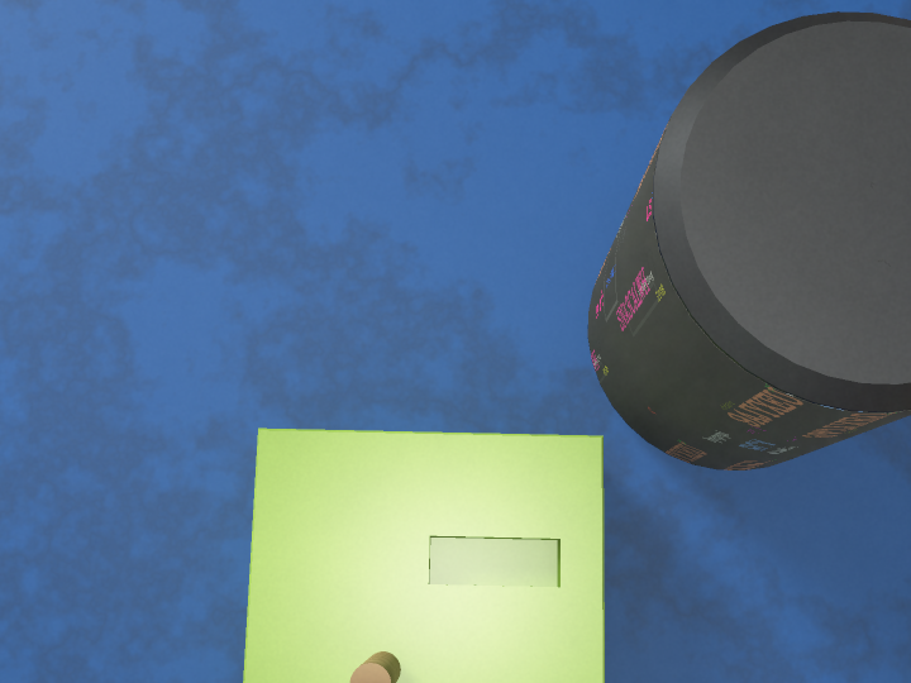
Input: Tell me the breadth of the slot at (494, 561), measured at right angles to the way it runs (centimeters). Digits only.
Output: 1.1
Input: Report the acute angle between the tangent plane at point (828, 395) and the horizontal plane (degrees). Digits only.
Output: 45
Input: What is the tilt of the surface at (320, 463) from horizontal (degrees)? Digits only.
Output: 0
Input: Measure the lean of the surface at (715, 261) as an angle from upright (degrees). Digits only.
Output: 90
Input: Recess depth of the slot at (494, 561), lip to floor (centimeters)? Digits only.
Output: 0.9
